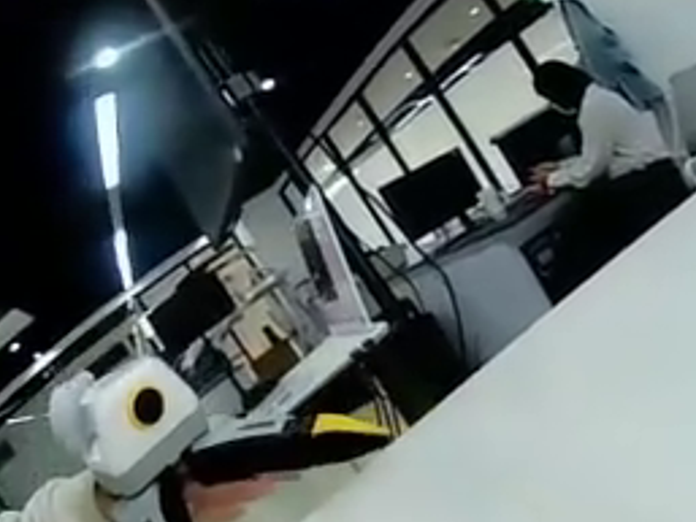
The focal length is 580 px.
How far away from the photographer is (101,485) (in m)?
0.33

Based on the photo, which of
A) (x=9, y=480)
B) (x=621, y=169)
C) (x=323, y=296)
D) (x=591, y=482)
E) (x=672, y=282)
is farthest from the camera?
(x=9, y=480)

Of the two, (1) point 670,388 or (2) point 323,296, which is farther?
(2) point 323,296

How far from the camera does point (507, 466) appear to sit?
0.48m

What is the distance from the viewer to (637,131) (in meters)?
2.09

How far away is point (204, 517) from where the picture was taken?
1.225 ft

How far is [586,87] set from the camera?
7.001 ft

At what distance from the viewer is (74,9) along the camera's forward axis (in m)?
2.48

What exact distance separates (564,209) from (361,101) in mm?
3412

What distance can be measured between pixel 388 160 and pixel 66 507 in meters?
5.13

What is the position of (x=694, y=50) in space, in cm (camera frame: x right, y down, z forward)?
(139.3, -102.6, 204.7)

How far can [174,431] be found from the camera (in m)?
0.34

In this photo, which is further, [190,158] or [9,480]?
[9,480]

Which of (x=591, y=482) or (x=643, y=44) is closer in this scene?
(x=591, y=482)

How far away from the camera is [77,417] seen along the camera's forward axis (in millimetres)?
314

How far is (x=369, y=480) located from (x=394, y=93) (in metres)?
4.64

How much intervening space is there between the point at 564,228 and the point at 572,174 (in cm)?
22.8

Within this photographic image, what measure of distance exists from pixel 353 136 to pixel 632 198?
12.132ft

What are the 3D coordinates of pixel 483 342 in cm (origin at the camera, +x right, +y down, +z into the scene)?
(62.7, 36.9, 258.8)

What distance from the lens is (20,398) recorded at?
15.877 ft

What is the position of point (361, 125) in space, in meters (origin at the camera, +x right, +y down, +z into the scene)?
(0.096, -1.303, 5.383)

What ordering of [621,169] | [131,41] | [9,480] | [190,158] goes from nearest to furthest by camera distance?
1. [190,158]
2. [621,169]
3. [131,41]
4. [9,480]

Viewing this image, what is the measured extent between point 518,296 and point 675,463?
6.654 feet
